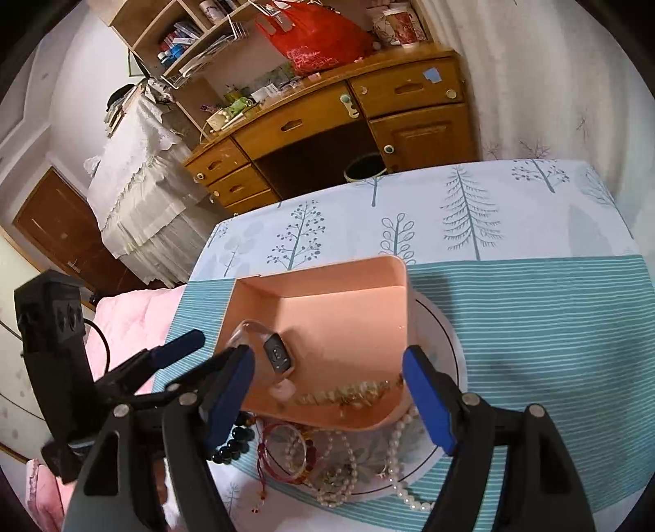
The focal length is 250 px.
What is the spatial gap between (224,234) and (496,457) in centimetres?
49.8

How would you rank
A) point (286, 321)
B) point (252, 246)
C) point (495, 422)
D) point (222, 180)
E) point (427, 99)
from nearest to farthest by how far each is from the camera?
1. point (495, 422)
2. point (286, 321)
3. point (252, 246)
4. point (427, 99)
5. point (222, 180)

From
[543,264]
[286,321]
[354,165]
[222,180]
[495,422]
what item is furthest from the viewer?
[354,165]

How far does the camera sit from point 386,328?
207mm

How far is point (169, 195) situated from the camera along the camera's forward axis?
1012 millimetres

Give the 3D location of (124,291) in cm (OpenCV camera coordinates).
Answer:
(-269.4, 12.5, 250.3)

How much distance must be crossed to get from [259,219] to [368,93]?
1.862ft

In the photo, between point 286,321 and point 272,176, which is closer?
point 286,321

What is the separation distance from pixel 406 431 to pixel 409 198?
0.796 ft

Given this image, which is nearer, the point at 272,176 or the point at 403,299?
the point at 403,299

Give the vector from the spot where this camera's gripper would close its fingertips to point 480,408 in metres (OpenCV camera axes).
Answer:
(0.049, 0.005, -0.065)

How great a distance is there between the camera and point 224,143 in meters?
0.841

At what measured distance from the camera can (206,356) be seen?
0.958 ft

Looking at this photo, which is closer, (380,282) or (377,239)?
(380,282)

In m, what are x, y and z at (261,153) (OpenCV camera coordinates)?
(-0.264, -0.509, 0.874)

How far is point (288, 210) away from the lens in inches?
14.72

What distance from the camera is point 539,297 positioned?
0.153 meters

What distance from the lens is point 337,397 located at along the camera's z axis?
0.620 ft

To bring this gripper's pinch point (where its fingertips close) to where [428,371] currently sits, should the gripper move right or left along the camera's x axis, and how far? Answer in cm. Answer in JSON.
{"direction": "right", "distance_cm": 3.8}

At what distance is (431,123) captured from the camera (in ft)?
2.098

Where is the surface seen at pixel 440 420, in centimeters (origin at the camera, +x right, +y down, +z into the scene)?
(3.7, 4.6, 6.8)

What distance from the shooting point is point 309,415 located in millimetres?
193

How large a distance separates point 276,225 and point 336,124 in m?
0.579

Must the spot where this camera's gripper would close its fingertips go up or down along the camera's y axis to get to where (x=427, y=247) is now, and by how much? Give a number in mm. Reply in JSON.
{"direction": "up", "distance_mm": 70}

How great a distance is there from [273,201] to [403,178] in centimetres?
91.1

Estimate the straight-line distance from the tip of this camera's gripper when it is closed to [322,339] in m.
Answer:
0.102

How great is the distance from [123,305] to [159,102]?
104.5cm
